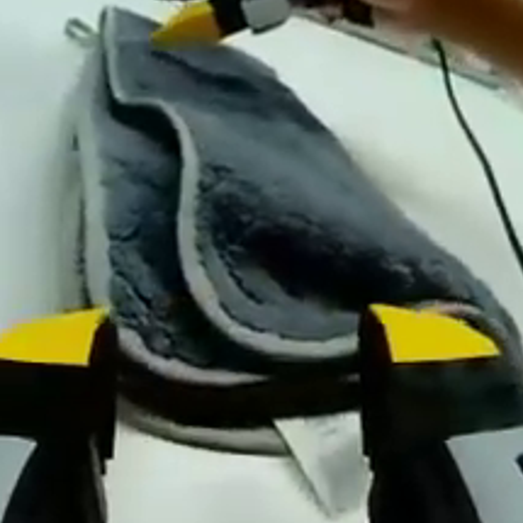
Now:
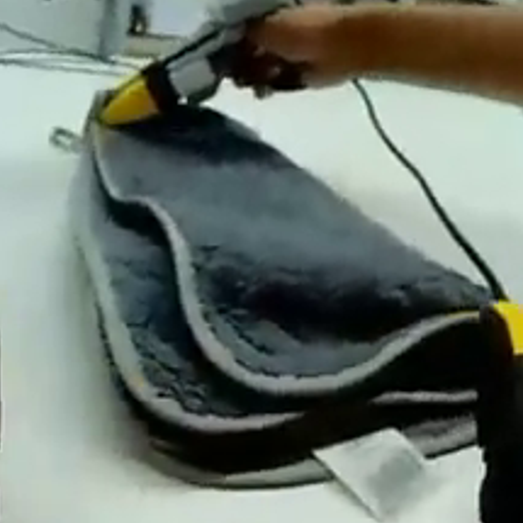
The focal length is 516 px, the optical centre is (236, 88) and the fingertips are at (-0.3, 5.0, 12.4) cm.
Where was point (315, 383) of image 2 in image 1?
[298, 347]
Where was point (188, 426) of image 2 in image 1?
[146, 366]
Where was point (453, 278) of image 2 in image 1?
[455, 265]
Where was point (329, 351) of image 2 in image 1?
[319, 314]
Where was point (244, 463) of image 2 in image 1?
[201, 418]
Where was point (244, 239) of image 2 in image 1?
[254, 168]
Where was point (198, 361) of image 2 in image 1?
[178, 294]
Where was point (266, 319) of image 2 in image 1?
[259, 265]
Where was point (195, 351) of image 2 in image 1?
[179, 282]
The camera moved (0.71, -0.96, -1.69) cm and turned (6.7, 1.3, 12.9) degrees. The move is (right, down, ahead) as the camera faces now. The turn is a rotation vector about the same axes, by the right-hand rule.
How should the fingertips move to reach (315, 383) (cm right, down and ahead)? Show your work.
In image 1: (298, 347)
Lens distortion: large, but it mostly cancels out here
Without the rotation = (298, 347) rotated by (-6.7, -1.3, -12.9) degrees = (357, 405)
Parallax in x = 357 - 315 = 42 px
Pixels from centre = 357 - 236 = 121 px
Depth = (focal length * move right - pixels from centre * move ahead) / parallax = (516 * 0.71 - 121 * (-1.69)) / 42 = (366.36 - (-204.49)) / 42 = 570.85 / 42 = 13.6 cm
Right of the camera ≈ 2.4 cm
Down from the camera ≈ 8.9 cm
Offset = (right, down, depth) - fingertips = (2.4, 8.9, 13.6) - (-0.3, 5.0, 12.4) = (2.7, 3.9, 1.2) cm
Between the fingers? no
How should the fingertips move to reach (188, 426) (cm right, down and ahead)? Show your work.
In image 1: (146, 366)
Lens distortion: too large to triangulate
Depth ≈ 13.0 cm
Right of the camera ≈ -1.4 cm
Down from the camera ≈ 10.1 cm
Offset = (right, down, depth) - fingertips = (-1.4, 10.1, 13.0) - (-0.3, 5.0, 12.4) = (-1.1, 5.1, 0.6) cm
Between the fingers? no
